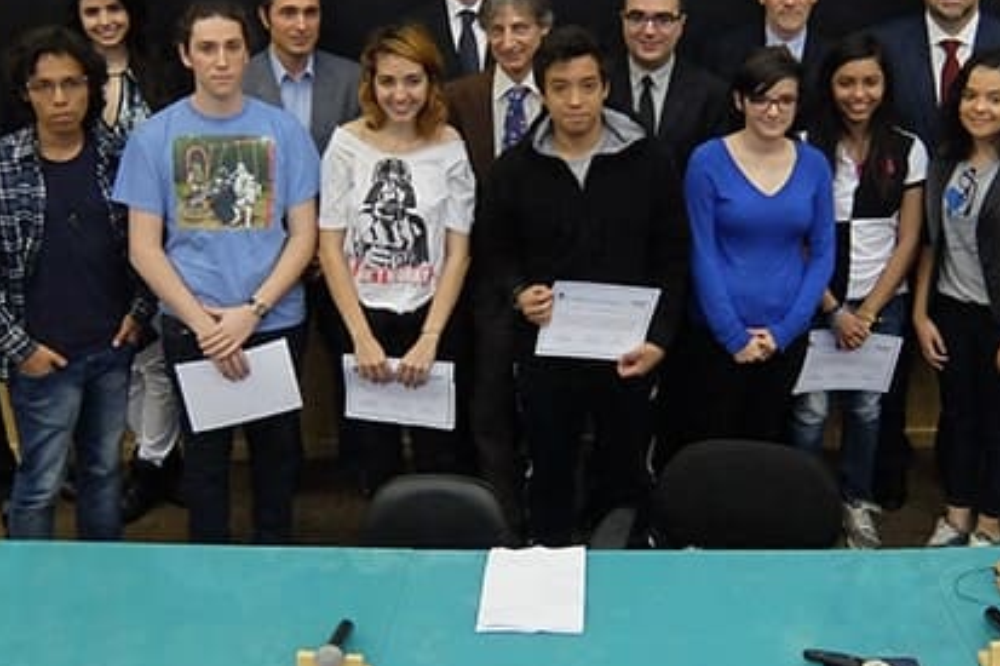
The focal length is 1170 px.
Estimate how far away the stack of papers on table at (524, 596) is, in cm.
201.6
